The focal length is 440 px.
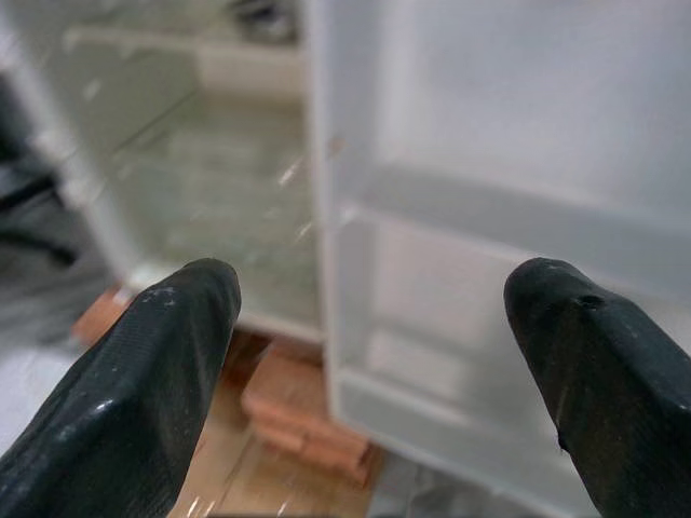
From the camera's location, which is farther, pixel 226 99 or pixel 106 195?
pixel 226 99

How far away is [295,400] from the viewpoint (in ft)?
2.284

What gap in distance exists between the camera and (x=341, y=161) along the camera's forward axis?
0.306m

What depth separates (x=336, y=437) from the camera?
681 mm

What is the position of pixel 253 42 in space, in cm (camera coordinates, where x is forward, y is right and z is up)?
(48.7, -10.5, 24.4)

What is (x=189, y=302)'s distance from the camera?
74mm

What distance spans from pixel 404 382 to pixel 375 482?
0.423 m

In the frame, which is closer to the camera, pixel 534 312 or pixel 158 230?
pixel 534 312

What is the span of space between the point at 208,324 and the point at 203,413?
17 millimetres

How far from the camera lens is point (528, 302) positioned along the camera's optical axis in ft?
0.305

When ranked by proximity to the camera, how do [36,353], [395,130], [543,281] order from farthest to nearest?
[36,353], [395,130], [543,281]

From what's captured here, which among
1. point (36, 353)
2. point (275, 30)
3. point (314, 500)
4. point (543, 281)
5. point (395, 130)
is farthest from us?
point (36, 353)

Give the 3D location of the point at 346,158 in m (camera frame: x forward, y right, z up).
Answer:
(0.307, -0.001, 0.072)

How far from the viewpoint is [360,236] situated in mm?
361

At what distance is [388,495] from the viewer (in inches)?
30.85

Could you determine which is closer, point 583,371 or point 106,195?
point 583,371

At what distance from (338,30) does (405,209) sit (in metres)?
0.125

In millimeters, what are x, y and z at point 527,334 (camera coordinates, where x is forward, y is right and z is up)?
(94, 39, -16)

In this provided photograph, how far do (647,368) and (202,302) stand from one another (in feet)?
0.231

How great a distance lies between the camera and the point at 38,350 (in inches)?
38.60

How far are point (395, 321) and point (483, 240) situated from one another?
160 mm

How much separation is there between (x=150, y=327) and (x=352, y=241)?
0.297 m

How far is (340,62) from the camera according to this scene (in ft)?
0.858
